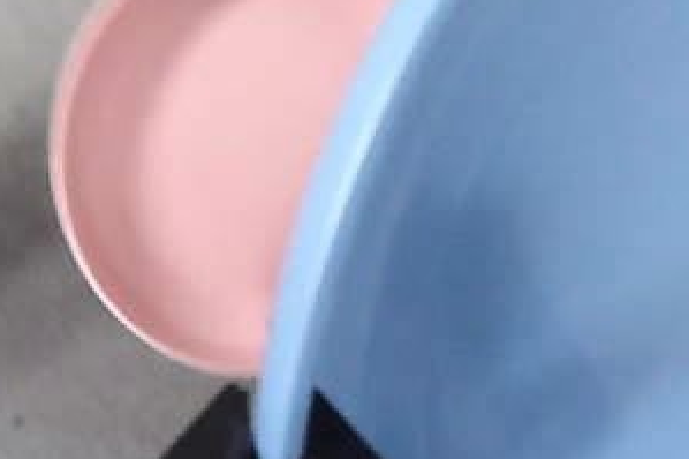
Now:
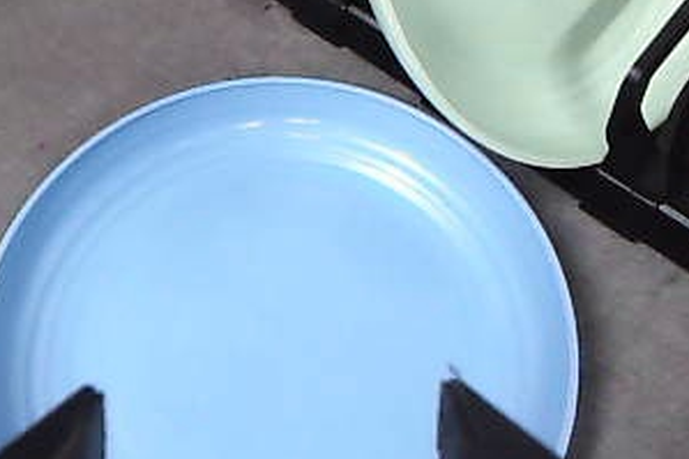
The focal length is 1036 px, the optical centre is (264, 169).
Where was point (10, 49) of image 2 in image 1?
[46, 396]
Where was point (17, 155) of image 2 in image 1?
out of view
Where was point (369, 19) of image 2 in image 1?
hidden
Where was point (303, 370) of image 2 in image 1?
out of view
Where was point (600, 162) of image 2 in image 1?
out of view
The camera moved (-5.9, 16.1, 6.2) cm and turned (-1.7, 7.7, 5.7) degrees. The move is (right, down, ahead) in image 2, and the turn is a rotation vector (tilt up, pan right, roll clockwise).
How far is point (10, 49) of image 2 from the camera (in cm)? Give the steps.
Match in image 1: (46, 396)
Lens distortion: small
Without the rotation = (46, 396) rotated by (1.7, -7.7, -5.7) degrees = (-79, 400)
Disparity in y = 400 - 49 = 351 px
Pixels from centre = 400 - 169 = 231 px
Depth = (focal length * move down - pixels from centre * move ahead) / disparity = (1036 * 16.1 - 231 * 6.2) / 351 = (16679.6 - 1432.2) / 351 = 15247.4 / 351 = 43.4 cm
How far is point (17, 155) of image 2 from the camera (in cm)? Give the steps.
Match in image 1: out of view, so can't triangulate
Estimated depth ≈ 41.2 cm
